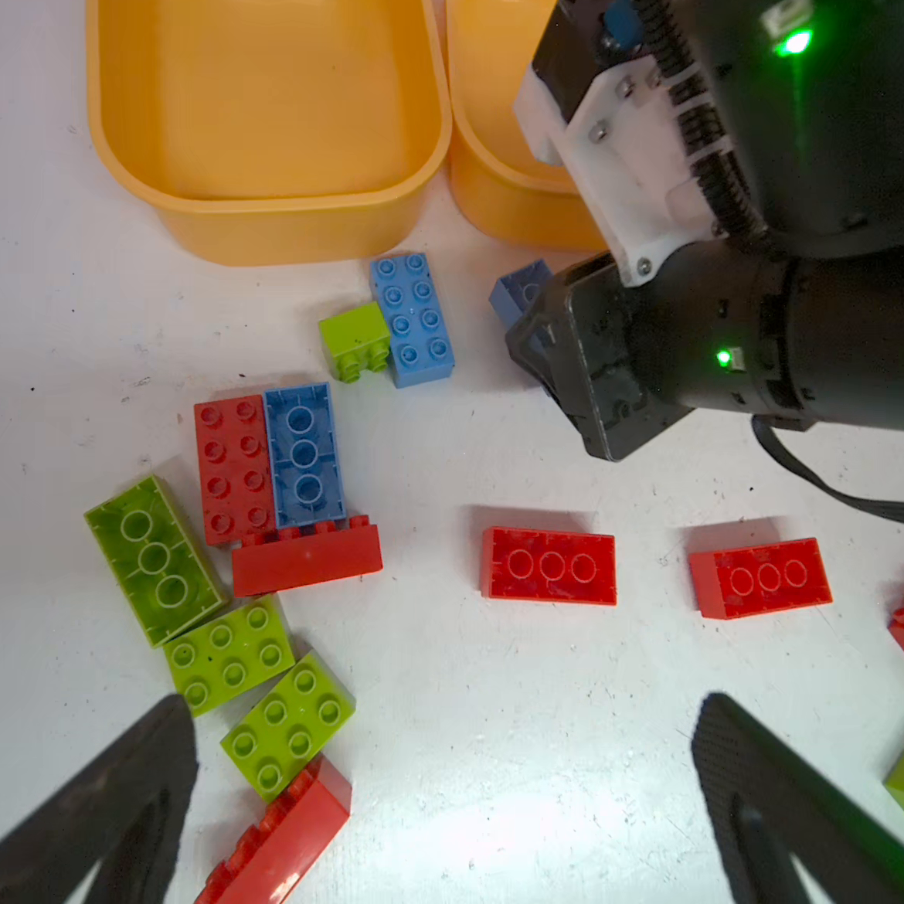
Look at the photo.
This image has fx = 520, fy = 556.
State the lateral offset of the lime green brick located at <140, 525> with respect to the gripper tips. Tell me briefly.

13.7 cm to the left, more or less.

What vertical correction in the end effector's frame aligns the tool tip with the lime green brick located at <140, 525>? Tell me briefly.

The gripper should go 5.5 cm down.

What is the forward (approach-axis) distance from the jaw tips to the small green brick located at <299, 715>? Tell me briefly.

8.9 cm ahead.

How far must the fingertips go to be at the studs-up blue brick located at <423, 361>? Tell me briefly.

It measures 20.0 cm.

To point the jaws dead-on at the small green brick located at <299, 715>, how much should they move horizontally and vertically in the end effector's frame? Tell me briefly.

Move 6.1 cm to the left and 11.5 cm down.

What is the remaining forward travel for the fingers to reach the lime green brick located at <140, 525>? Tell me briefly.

Close to 13.5 cm.

